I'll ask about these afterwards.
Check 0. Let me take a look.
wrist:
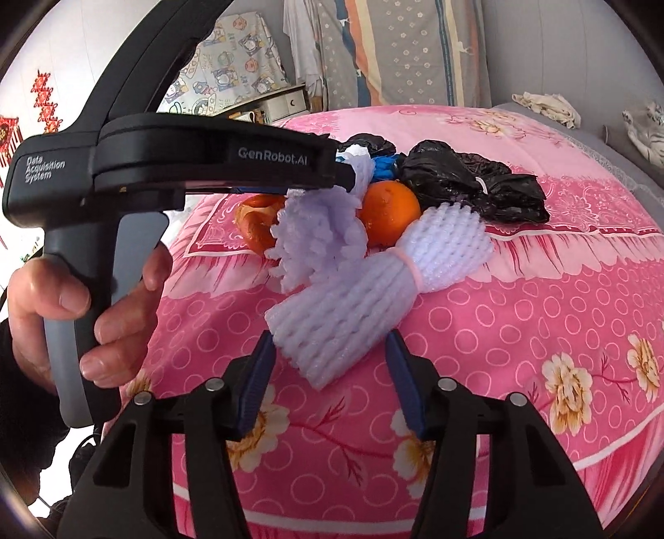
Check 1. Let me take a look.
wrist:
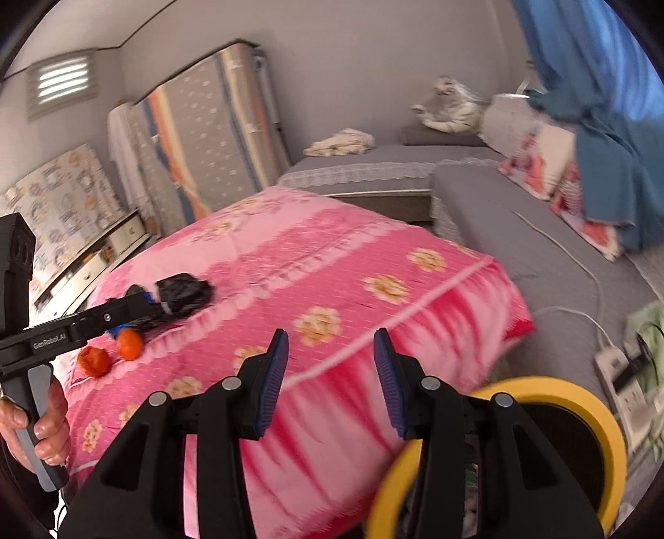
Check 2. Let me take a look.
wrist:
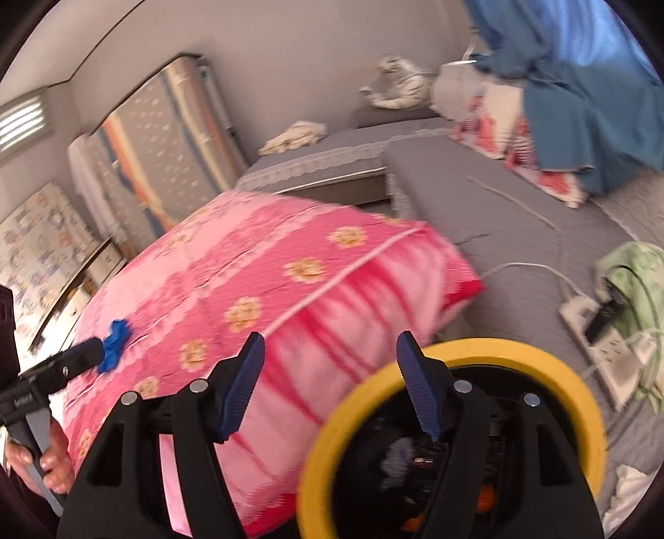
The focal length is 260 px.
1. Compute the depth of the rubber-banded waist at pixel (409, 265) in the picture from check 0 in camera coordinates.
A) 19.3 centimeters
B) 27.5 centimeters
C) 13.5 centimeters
C) 13.5 centimeters
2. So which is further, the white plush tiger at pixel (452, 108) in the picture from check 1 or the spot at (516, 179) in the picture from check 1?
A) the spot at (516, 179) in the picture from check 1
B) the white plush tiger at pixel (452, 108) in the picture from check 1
B) the white plush tiger at pixel (452, 108) in the picture from check 1
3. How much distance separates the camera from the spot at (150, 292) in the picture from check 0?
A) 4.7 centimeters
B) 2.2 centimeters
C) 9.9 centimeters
C) 9.9 centimeters
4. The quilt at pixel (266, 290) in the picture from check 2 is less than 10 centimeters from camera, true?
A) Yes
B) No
B) No
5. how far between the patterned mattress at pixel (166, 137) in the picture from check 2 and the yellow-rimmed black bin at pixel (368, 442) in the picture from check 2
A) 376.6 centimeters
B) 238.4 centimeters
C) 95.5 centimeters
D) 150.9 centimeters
B) 238.4 centimeters
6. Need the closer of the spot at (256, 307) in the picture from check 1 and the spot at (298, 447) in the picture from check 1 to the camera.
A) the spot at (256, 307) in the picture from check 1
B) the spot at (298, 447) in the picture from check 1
B) the spot at (298, 447) in the picture from check 1
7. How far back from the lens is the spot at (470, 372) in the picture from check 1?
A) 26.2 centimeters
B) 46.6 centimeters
A) 26.2 centimeters
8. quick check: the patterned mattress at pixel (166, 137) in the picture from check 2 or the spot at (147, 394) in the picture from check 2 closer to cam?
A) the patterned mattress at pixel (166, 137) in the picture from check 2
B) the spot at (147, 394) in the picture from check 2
B) the spot at (147, 394) in the picture from check 2
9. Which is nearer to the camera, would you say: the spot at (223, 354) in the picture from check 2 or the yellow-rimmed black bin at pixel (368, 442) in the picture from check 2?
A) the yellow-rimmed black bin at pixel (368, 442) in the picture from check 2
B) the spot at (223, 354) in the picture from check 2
A) the yellow-rimmed black bin at pixel (368, 442) in the picture from check 2
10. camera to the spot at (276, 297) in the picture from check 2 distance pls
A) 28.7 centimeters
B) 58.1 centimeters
A) 28.7 centimeters
